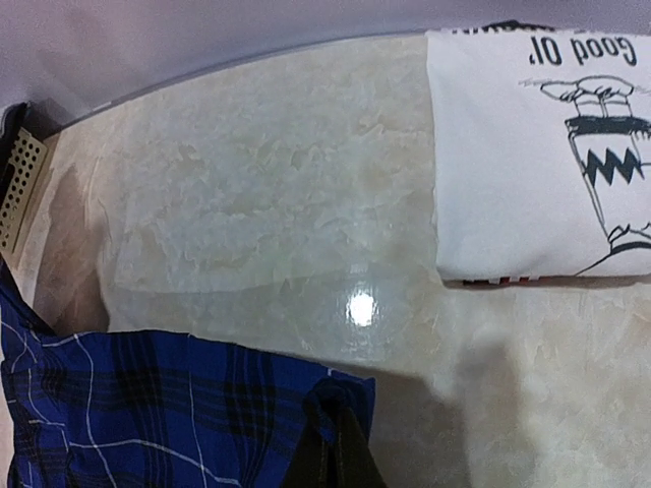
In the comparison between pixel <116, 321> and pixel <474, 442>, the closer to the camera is pixel <474, 442>.
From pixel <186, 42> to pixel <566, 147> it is 40 centimeters.
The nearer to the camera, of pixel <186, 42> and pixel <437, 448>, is pixel <437, 448>.
